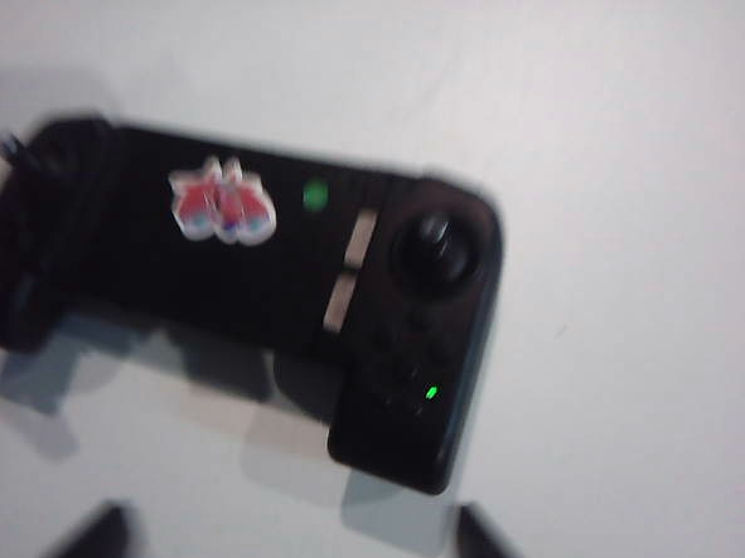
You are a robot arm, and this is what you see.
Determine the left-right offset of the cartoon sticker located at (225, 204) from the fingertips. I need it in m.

Left 0.044 m

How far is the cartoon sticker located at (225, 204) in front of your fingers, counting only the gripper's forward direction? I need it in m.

0.152 m

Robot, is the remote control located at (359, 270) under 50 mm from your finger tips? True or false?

False

